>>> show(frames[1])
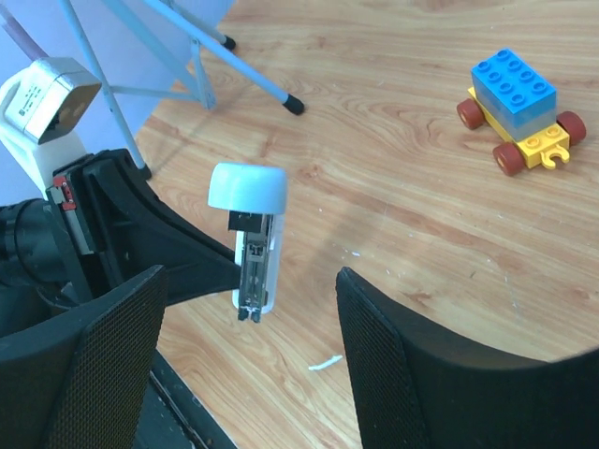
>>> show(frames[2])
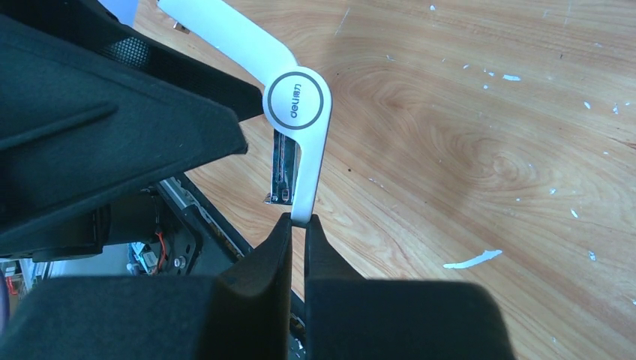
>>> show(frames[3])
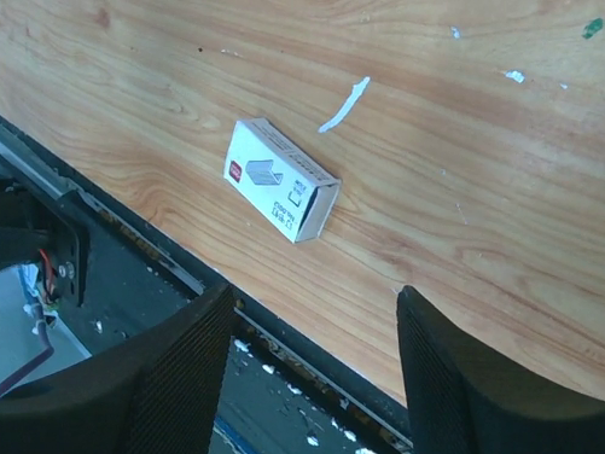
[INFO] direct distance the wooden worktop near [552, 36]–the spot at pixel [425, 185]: 6.4 cm.
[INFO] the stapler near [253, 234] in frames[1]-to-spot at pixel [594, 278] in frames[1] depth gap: 6.3 cm.
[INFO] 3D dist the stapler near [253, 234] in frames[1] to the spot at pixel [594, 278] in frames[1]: 24.8 cm.
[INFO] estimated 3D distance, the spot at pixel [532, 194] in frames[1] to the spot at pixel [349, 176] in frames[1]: 17.1 cm.
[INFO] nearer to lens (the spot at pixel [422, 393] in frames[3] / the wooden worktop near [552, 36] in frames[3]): The spot at pixel [422, 393] in frames[3].
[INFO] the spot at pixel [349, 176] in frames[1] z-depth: 44.6 cm.
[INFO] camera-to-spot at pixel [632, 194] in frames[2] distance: 14.8 cm.
